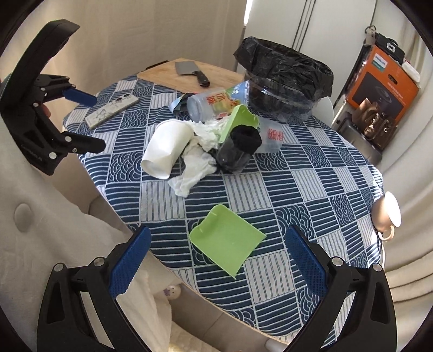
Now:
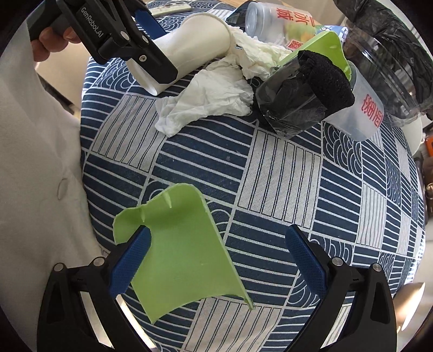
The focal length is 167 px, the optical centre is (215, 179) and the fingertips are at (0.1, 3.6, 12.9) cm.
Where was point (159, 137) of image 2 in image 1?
[180, 199]
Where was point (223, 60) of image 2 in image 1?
[191, 145]
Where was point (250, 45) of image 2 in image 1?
[202, 132]
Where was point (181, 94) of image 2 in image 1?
[183, 173]
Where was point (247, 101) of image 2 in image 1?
[212, 164]
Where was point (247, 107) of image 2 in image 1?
[214, 167]
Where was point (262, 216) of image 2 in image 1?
[246, 212]
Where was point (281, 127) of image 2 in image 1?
[235, 170]
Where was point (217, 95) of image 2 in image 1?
[200, 167]
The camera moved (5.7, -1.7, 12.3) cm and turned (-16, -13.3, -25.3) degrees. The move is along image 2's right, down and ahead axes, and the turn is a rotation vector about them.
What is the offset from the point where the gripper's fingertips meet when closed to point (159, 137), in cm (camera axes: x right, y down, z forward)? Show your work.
Same point in image 1: (180, 199)
Lens distortion: small
Without the rotation = (180, 199) rotated by (16, 13.3, 25.3) degrees = (223, 145)
Shift in x = 223 - 159 = 64 px
Pixels from centre = 223 - 215 = 8 px
Depth = (focal length * move right - pixels from centre * move ahead) / shift = (167 * 5.7 - 8 * 12.3) / 64 = (951.9 - 98.4) / 64 = 853.5 / 64 = 13.3 cm
Right of the camera: about -4.8 cm
Down from the camera: about -3.6 cm
From the fingertips = (right, down, depth) - fingertips = (-4.8, -3.6, 13.3) - (0.1, 3.6, 12.9) = (-4.9, -7.2, 0.4) cm
Would closing now pinch that exact spot? no
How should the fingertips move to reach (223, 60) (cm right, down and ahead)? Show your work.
Same point in image 1: (191, 145)
Lens distortion: noticeable, but triangulation still works here
Without the rotation = (191, 145) rotated by (16, 13.3, 25.3) degrees = (258, 94)
Shift in x = 258 - 223 = 35 px
Pixels from centre = 258 - 215 = 43 px
Depth = (focal length * move right - pixels from centre * move ahead) / shift = (167 * 5.7 - 43 * 12.3) / 35 = (951.9 - 528.9) / 35 = 423 / 35 = 12.1 cm
Right of the camera: about 0.7 cm
Down from the camera: about -10.7 cm
From the fingertips = (right, down, depth) - fingertips = (0.7, -10.7, 12.1) - (0.1, 3.6, 12.9) = (0.6, -14.3, -0.8) cm
Would closing now pinch that exact spot? no
